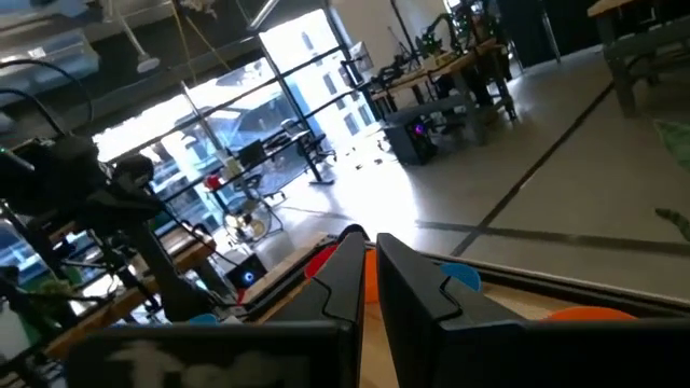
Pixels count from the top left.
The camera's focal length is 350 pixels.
Question: is the spot at pixel <613, 67> more distant from the lens than the spot at pixel <382, 105>
Yes or no?
Answer: No

Question: is the spot at pixel <102, 124> more distant from the lens than the spot at pixel <612, 178>
Yes or no?
Answer: Yes

Question: is the spot at pixel <590, 234> more distant from the lens than the spot at pixel <250, 227>
Yes or no?
Answer: No

Question: how far between the spot at pixel <662, 82> and the spot at pixel <612, 178>
Answer: Estimated: 1.43 m.

Question: Give an estimate of the distance between the spot at pixel <102, 124> and the spot at pixel <250, 227>.
Answer: About 2.18 m apart.

Question: Is the separation between the spot at pixel <662, 82> and the camera under 1 m? Yes or no?
Answer: No

Question: What distance is there between the spot at pixel <382, 105> and the spot at pixel <590, 234>?
Answer: About 3.22 m, straight-line.

